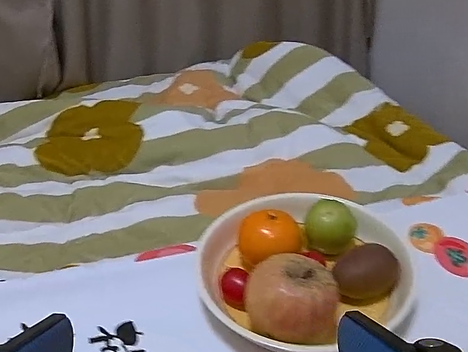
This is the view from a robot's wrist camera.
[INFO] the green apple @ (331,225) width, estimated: 5.0 centimeters
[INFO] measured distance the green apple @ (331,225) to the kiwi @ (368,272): 6.2 centimeters
